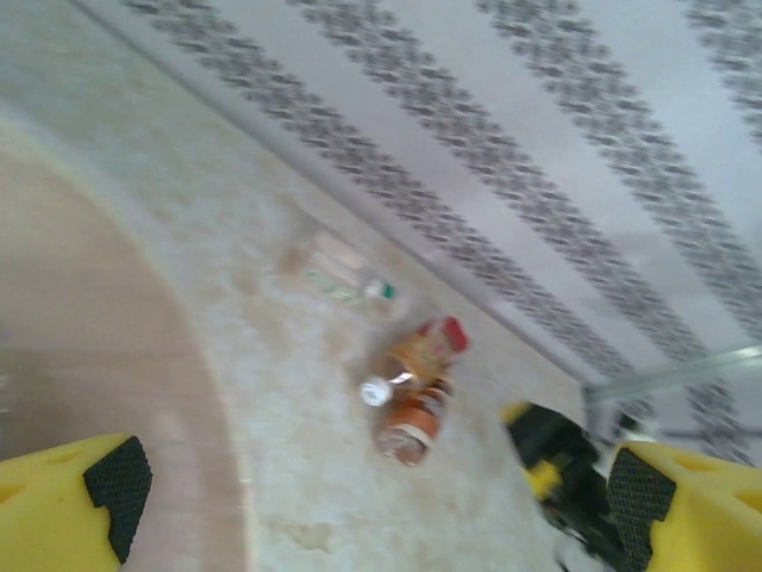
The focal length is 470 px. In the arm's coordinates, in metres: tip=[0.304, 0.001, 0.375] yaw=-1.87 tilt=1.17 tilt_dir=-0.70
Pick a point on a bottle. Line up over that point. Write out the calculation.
Bottle: pixel (408, 434)
Going straight down, the gripper lands at: (22, 541)
Offset right in the picture ~ 0.319 m
Offset up in the picture ~ 0.120 m
Picture right, in the arm's axes = (cos(yaw), sin(yaw)) = (cos(-1.87), sin(-1.87)) = (-0.295, -0.956)
Picture up, in the arm's axes = (-sin(yaw), cos(yaw)) = (0.956, -0.295)
Move = offset right * picture right + offset up * picture up = 0.319 * (-0.295, -0.956) + 0.120 * (0.956, -0.295) = (0.021, -0.340) m
Goal = tip + move = (0.304, 0.001) + (0.021, -0.340) = (0.325, -0.339) m
Distance to move = sqrt(0.021**2 + (-0.340)**2) = 0.341 m
Lined up before moving (within 0.02 m)? 0.341 >= 0.02, so no
